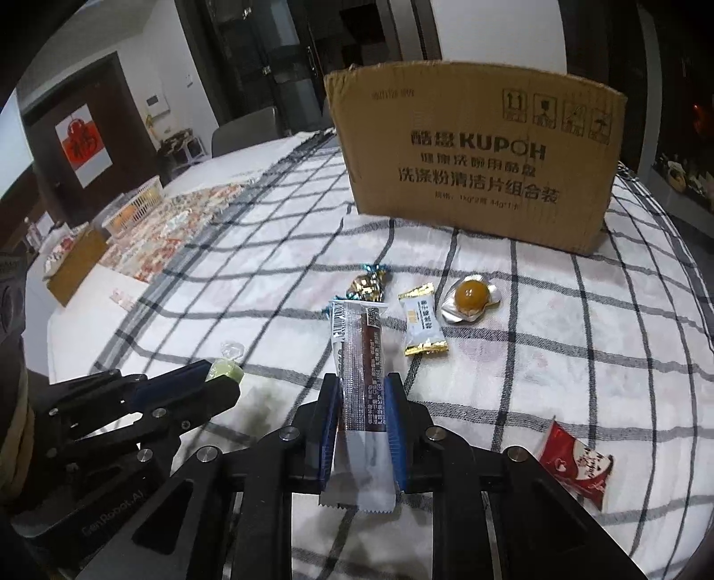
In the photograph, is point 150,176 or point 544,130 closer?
point 544,130

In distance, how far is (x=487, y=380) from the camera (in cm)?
14.4

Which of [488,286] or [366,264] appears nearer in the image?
[488,286]

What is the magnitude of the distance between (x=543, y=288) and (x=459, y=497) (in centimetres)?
17.8

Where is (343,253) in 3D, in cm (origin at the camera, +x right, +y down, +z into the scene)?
(-1.6, -4.9, 24.5)

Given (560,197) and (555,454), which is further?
(560,197)

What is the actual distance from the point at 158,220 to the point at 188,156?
5.310ft

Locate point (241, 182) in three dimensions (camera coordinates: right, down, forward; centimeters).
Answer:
(-24.2, -25.3, 47.9)

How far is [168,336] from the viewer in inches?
9.04

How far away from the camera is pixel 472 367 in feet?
0.498

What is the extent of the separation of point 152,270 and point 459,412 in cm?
45.4

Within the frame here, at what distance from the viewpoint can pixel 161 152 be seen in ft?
4.866

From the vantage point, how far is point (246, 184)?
1.490 feet

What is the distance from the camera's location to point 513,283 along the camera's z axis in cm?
18.3

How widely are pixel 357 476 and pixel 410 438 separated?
1.42 inches

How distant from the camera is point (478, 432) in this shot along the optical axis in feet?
0.416

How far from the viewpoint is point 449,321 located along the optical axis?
17.4 centimetres

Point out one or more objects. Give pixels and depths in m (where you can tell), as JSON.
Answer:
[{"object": "white basket", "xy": [134, 205], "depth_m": 0.574}, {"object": "cardboard box", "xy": [482, 156], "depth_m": 0.165}, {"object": "red packet", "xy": [576, 464]}, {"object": "small brown box", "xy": [76, 268]}]
